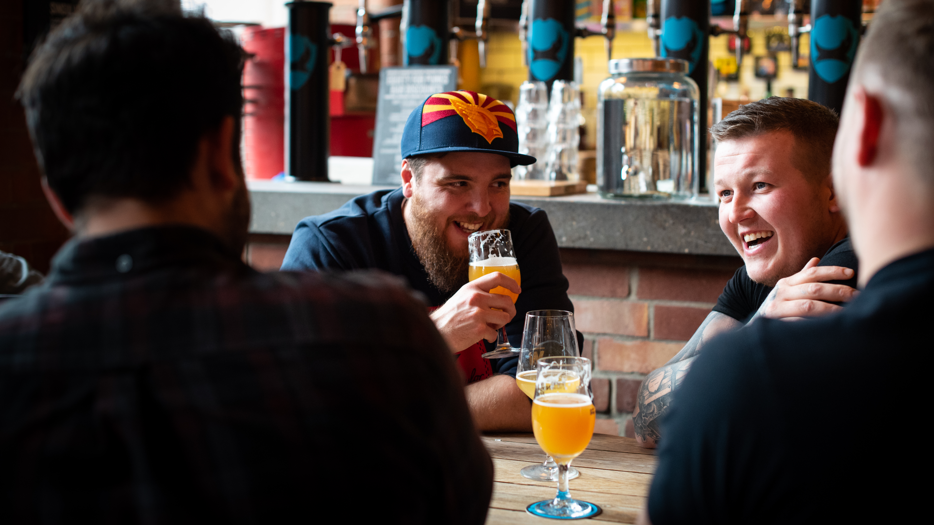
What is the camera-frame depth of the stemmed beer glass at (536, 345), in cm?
125.9
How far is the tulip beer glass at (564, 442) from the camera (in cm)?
110.3
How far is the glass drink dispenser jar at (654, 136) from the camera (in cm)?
224.0
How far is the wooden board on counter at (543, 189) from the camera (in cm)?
230.3
